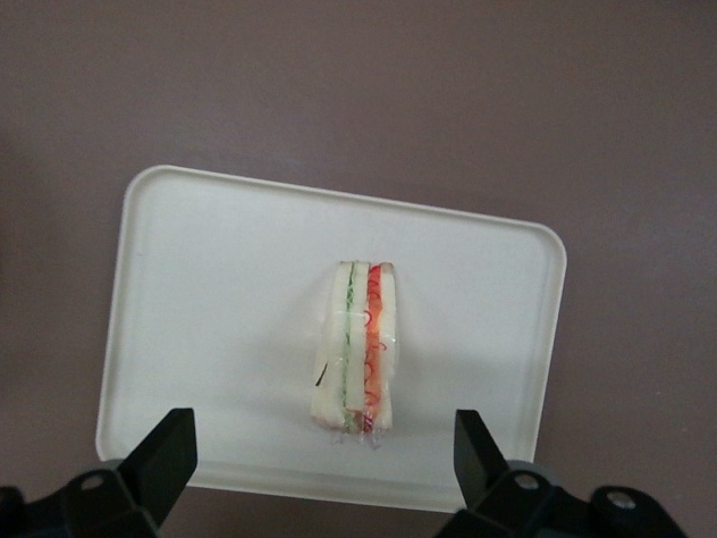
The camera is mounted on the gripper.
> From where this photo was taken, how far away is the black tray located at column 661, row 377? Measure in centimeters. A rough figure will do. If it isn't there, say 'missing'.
missing
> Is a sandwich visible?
yes
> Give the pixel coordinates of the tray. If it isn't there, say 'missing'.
column 201, row 292
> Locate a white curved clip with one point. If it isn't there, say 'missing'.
missing
